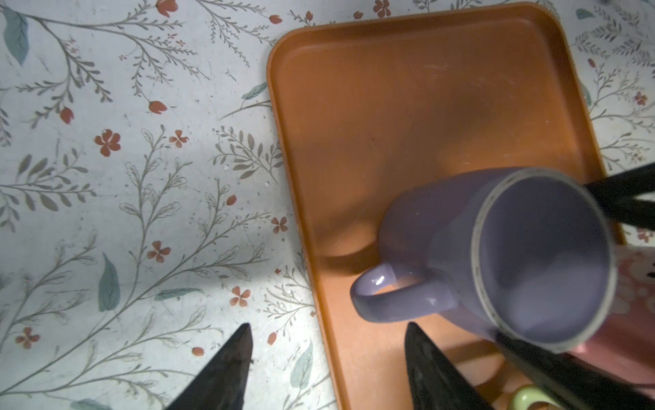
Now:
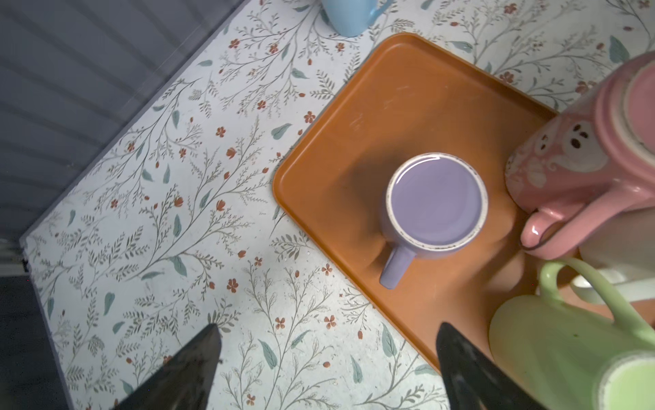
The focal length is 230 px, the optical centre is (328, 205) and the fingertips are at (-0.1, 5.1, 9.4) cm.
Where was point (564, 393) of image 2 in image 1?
out of view
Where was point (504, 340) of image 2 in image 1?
out of view
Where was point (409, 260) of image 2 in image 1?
[433, 307]
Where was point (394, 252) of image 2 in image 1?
[411, 279]
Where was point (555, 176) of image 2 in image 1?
[641, 316]
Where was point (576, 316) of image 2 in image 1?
out of view
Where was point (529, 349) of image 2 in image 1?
out of view
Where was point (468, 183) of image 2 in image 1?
[592, 263]
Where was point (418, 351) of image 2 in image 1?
[337, 397]
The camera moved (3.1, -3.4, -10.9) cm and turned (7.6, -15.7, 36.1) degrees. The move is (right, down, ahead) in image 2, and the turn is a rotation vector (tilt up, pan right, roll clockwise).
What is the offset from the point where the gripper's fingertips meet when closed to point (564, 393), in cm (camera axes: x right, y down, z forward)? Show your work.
Same point in image 1: out of view, so can't triangulate
Depth ≈ 14.2 cm
Right of the camera ≈ 14.7 cm
Down from the camera ≈ 10.9 cm
Offset = (right, down, depth) − fingertips = (14.7, 10.9, 14.2) − (-0.1, 5.1, 9.4) = (14.8, 5.8, 4.8) cm
If I closed now, would that point be between the fingertips? no
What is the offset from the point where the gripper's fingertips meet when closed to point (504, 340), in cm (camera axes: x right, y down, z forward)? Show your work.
Same point in image 1: out of view, so can't triangulate
Depth ≈ 20.0 cm
Right of the camera ≈ 15.3 cm
Down from the camera ≈ 11.0 cm
Offset = (right, down, depth) − fingertips = (15.3, 11.0, 20.0) − (-0.1, 5.1, 9.4) = (15.4, 5.9, 10.6) cm
If I closed now, would that point be between the fingertips? no
